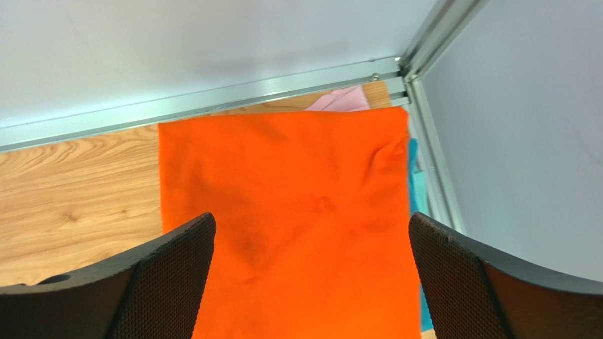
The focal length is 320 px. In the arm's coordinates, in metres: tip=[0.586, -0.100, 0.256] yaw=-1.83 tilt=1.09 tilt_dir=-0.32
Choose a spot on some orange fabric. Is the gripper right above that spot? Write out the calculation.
Orange fabric: at (294, 175)
Spot straight below the gripper: (300, 230)
Error right in the image ≈ -0.006 m
Error up in the image ≈ 0.049 m
Image right, in the arm's axes = (cos(yaw), sin(yaw)) = (cos(-1.83), sin(-1.83)) = (-0.256, -0.967)
Image up, in the arm's axes = (-sin(yaw), cos(yaw)) = (0.967, -0.256)
Move = error right × image right + error up × image up = -0.006 × (-0.256, -0.967) + 0.049 × (0.967, -0.256) = (0.049, -0.007) m
New position = tip + move = (0.586, -0.100) + (0.049, -0.007) = (0.635, -0.107) m
Distance to move = √(0.049² + (-0.007)²) = 0.049 m
Lined up (within 0.02 m)? 0.049 ≥ 0.02, so no
